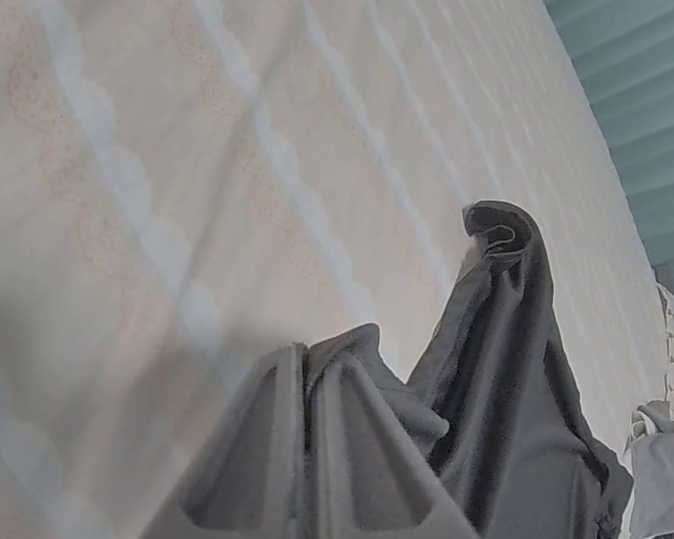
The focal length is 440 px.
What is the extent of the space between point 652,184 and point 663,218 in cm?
15.3

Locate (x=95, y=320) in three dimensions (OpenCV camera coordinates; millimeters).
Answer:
(-76, 20, 133)

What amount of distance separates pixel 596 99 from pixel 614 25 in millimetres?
272

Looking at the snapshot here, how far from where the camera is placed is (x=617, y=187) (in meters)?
1.099

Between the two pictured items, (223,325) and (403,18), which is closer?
(223,325)

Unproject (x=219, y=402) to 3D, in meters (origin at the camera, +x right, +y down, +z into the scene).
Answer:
(-0.042, 0.050, 0.163)

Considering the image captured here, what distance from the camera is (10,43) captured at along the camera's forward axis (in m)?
0.110

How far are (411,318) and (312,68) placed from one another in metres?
0.151

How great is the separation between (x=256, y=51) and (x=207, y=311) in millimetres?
125

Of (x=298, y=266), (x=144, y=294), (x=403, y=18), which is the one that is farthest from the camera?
(x=403, y=18)

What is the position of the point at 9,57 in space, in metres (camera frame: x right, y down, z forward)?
(-0.109, -0.063, 0.110)

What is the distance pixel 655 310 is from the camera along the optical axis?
1.165 metres

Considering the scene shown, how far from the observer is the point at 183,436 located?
151mm

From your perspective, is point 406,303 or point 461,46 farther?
point 461,46

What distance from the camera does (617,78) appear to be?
4.271ft

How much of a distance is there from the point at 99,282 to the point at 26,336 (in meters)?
0.029

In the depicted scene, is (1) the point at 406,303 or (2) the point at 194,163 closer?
(2) the point at 194,163

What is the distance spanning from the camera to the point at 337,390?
91mm

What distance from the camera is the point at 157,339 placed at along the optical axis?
0.148 meters

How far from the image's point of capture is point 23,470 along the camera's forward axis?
11.2 cm

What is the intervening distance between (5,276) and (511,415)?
0.304 metres

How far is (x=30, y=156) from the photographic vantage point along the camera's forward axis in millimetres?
118

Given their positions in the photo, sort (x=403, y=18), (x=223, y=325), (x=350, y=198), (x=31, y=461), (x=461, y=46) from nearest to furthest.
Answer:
(x=31, y=461) → (x=223, y=325) → (x=350, y=198) → (x=403, y=18) → (x=461, y=46)
